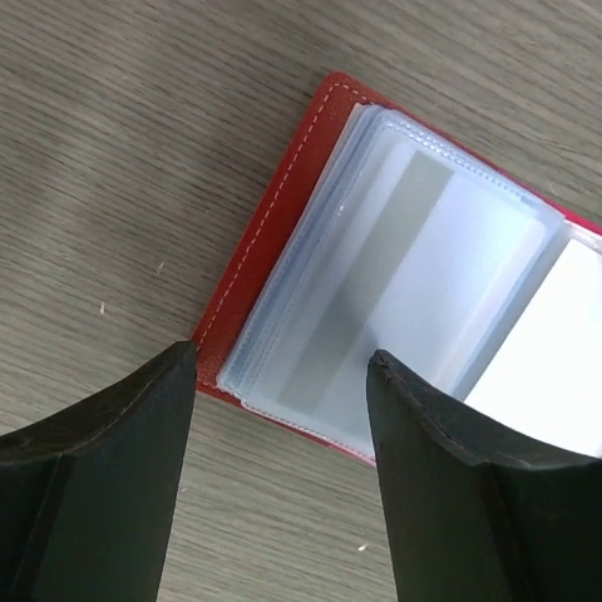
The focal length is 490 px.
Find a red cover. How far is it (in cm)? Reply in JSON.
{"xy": [287, 195], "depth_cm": 14.4}
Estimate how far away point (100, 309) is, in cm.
15.2
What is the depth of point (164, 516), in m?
0.116
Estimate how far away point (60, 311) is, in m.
0.151
